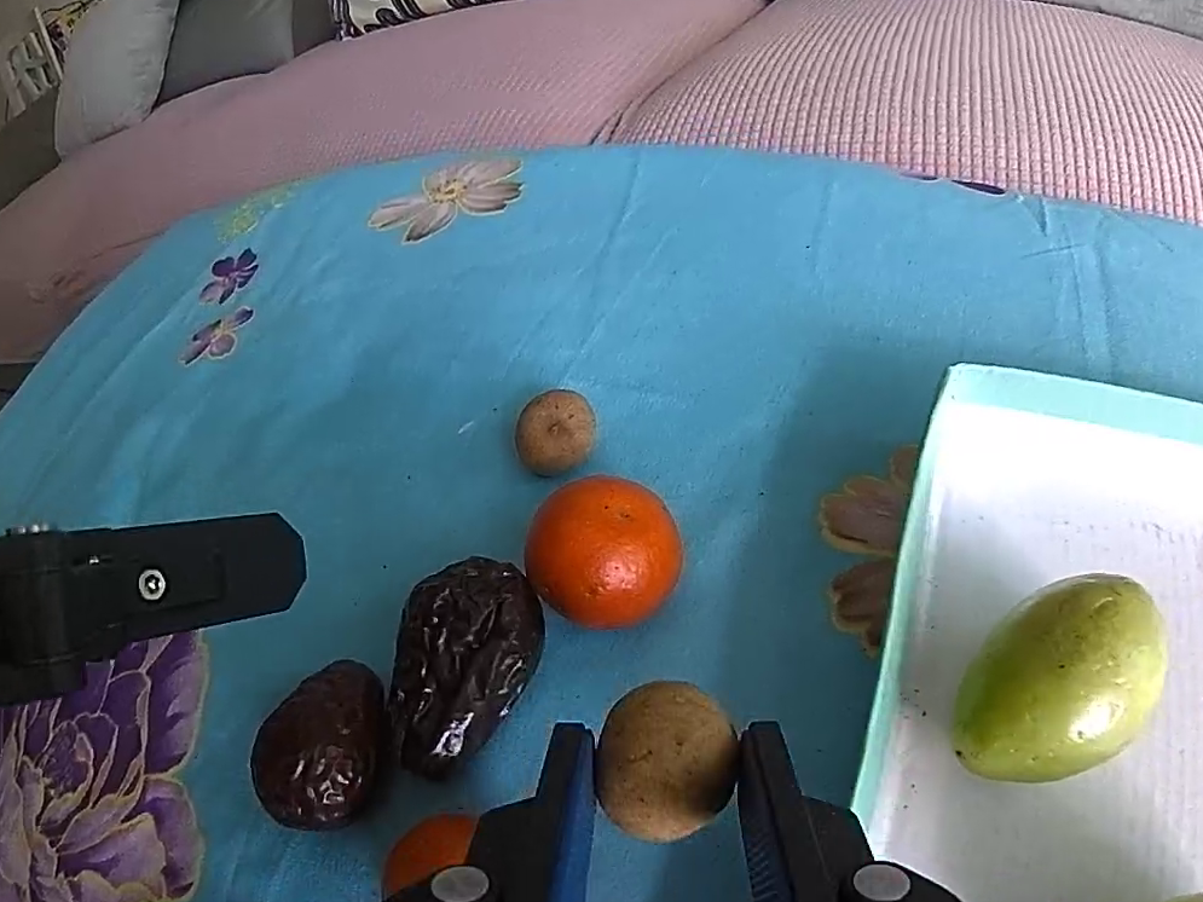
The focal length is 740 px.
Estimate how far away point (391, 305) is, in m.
0.30
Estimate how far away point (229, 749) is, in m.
0.18
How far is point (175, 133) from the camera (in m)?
0.70
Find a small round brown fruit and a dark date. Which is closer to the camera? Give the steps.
Small round brown fruit: pixel (664, 762), depth ≈ 11.4 cm
Dark date: pixel (469, 626), depth ≈ 16.6 cm
Comparison: 11.4 < 16.6
Answer: small round brown fruit
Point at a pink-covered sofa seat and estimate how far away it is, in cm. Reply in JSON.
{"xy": [1027, 97], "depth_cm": 34.2}
